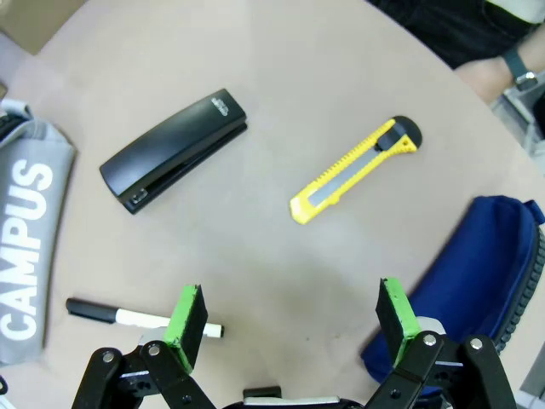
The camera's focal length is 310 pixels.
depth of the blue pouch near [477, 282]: 9.2 inches
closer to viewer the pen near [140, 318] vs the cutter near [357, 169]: the pen
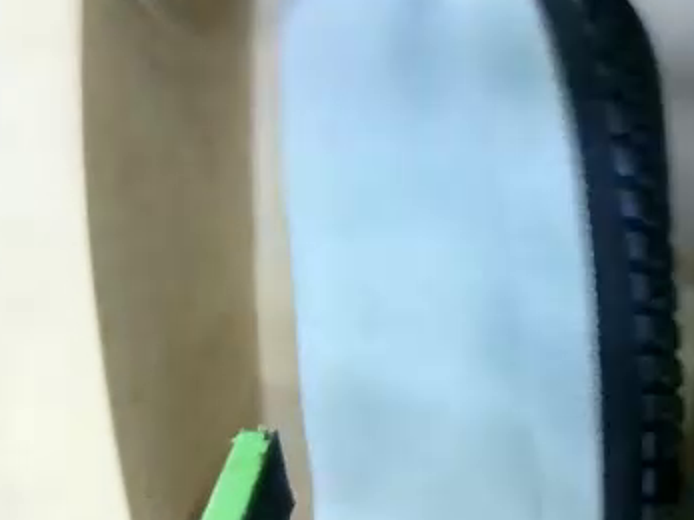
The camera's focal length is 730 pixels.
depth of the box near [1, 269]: 8.1 inches
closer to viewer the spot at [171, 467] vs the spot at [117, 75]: the spot at [117, 75]
